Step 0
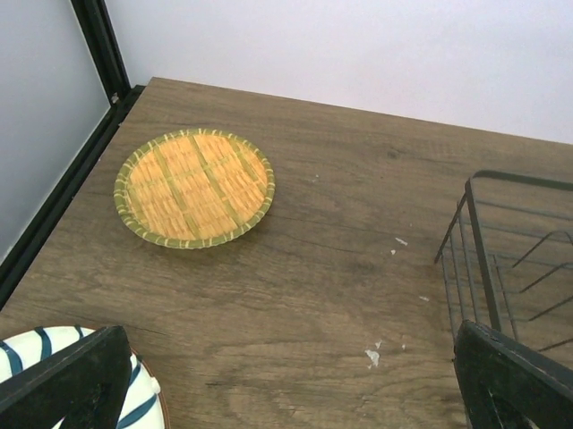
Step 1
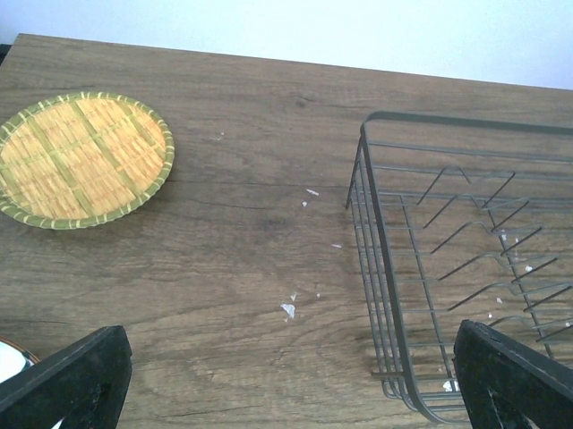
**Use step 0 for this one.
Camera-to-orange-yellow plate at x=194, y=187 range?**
41.6 cm

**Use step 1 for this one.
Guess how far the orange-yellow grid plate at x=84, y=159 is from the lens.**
37.2 cm

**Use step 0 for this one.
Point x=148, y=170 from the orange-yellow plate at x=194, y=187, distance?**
6.0 cm

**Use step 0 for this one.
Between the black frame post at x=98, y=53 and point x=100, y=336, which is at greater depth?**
The black frame post at x=98, y=53

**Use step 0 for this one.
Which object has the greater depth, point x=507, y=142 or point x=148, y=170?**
Point x=507, y=142

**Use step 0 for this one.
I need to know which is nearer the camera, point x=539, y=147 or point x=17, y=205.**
Point x=17, y=205

